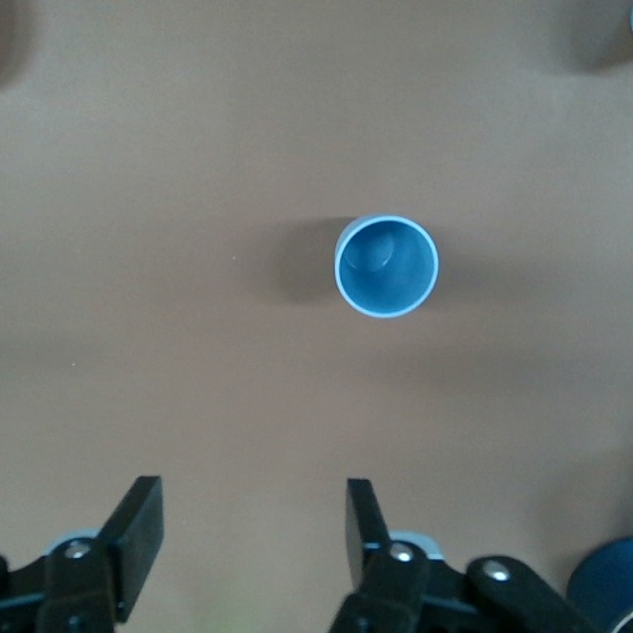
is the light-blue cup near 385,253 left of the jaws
No
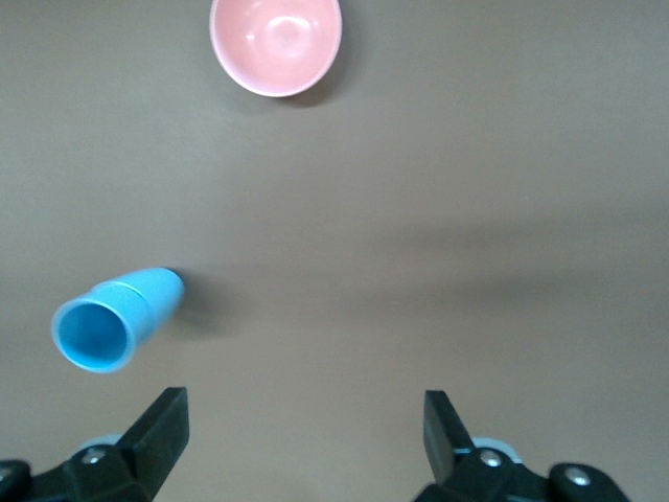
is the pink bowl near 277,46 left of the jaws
Yes
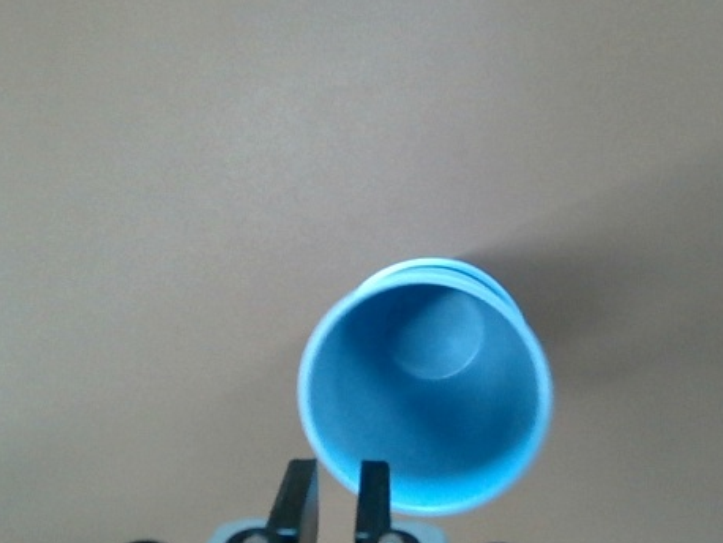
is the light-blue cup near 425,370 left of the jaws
No
